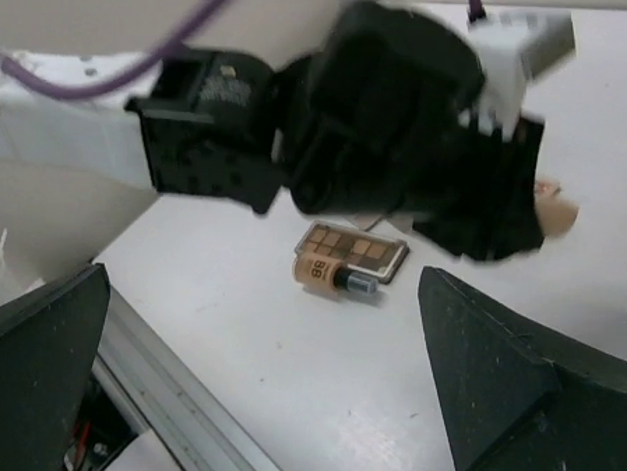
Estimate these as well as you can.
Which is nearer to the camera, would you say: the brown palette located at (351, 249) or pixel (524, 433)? Pixel (524, 433).
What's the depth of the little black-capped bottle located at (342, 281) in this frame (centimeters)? 57.3 cm.
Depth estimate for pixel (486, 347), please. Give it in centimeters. 10.4 cm.
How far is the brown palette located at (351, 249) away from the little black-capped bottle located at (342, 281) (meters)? 0.061 m.
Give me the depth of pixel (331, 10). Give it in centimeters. 104.2 cm.
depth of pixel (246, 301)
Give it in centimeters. 64.3 cm.
